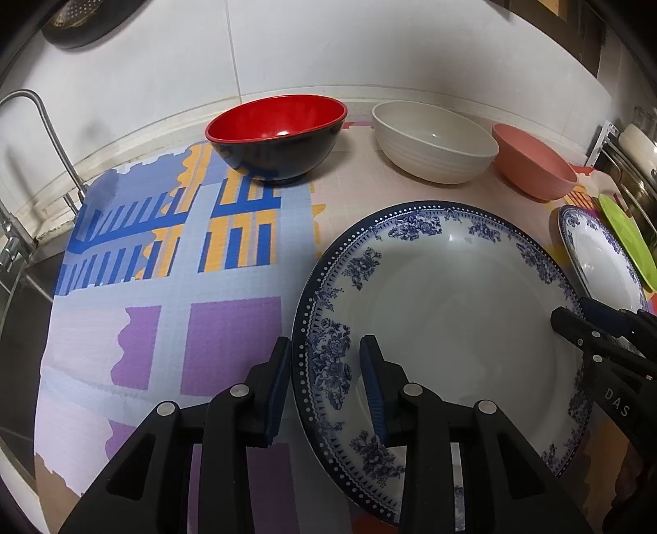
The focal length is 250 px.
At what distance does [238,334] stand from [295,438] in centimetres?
6.5

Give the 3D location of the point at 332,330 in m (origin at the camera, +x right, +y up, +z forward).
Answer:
(0.004, -0.025, 0.124)

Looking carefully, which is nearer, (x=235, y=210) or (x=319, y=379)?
(x=319, y=379)

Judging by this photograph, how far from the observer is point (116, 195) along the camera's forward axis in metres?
0.228

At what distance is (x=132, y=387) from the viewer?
0.370 feet

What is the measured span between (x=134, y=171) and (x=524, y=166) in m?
0.461

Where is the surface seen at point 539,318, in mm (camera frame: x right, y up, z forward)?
(150, -27, 128)

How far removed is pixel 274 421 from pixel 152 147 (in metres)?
0.351

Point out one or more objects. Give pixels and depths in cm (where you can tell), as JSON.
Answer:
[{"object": "pink bowl", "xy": [534, 164]}, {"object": "patterned mat", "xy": [164, 267], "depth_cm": 16.4}, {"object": "red-and-black bowl", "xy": [279, 123], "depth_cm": 21.6}, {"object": "white bowl", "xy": [431, 140]}, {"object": "metal faucet", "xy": [53, 137]}]

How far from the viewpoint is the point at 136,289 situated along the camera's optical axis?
0.503 ft

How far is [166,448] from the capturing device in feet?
0.154

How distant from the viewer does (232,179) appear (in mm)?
222

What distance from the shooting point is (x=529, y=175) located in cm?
18.0

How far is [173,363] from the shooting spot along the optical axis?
0.124 metres

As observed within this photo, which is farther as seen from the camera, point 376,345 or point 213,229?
point 213,229

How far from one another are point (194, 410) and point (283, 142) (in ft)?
0.509

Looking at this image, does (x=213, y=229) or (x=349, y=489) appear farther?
(x=213, y=229)

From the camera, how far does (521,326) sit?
5.03 inches
